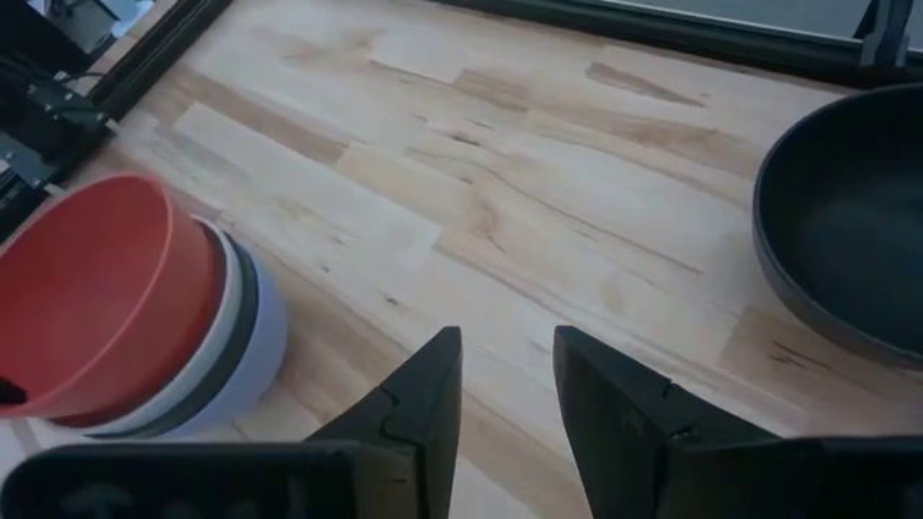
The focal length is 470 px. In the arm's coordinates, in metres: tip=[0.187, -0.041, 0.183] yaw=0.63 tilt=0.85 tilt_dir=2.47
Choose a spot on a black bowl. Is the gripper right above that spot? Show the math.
Black bowl: at (853, 229)
Going straight down, the gripper lands at: (578, 431)
Error right in the picture ≈ 0.172 m
Error up in the picture ≈ 0.105 m
Picture right, in the arm's axes = (cos(yaw), sin(yaw)) = (cos(0.63), sin(0.63)) = (0.808, 0.589)
Picture up, in the arm's axes = (-sin(yaw), cos(yaw)) = (-0.589, 0.808)
Move = error right × picture right + error up × picture up = 0.172 × (0.808, 0.589) + 0.105 × (-0.589, 0.808) = (0.077, 0.186) m
Goal = tip + move = (0.187, -0.041) + (0.077, 0.186) = (0.264, 0.145) m
Distance to move = √(0.077² + 0.186²) = 0.201 m
Lined up (within 0.02 m)? 0.201 ≥ 0.02, so no
